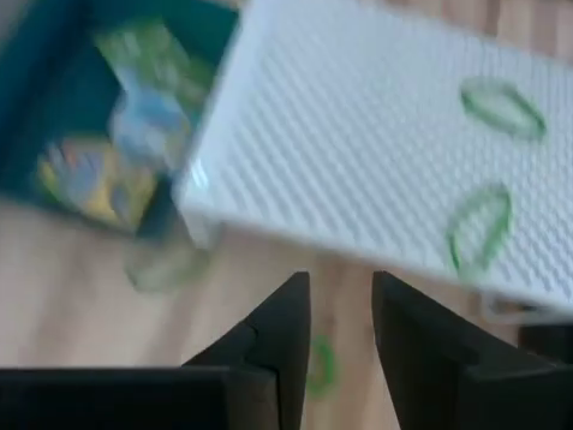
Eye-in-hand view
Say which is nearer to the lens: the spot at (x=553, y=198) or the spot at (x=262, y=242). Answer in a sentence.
Comparing the spot at (x=553, y=198) with the spot at (x=262, y=242), the nearer to the camera is the spot at (x=553, y=198).
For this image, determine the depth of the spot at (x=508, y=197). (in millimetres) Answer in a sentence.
In this image, the depth of the spot at (x=508, y=197) is roughly 288 mm.
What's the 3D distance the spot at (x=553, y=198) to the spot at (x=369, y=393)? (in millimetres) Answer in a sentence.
The vector from the spot at (x=553, y=198) to the spot at (x=369, y=393) has a length of 233 mm.
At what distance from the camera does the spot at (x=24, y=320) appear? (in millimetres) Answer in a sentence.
The z-distance from the camera to the spot at (x=24, y=320) is 345 mm.
